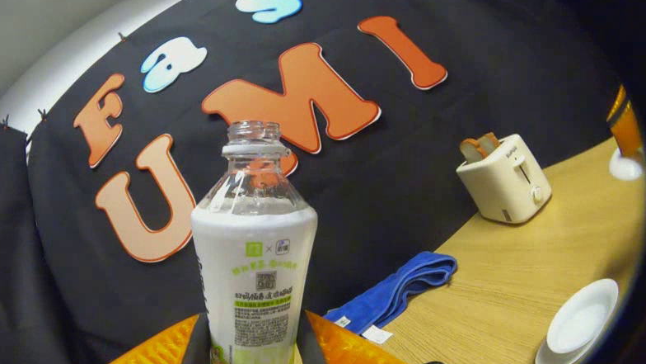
Query: In this picture, how far from the camera is the spot at 39,189? Report lengths in inches.
Result: 22.2
Query: Point to the bottle, then give the depth in inches.
Result: 255,276, 3.6 in
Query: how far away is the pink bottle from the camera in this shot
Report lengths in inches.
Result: Not visible
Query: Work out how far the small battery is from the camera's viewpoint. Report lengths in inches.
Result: Not in the image
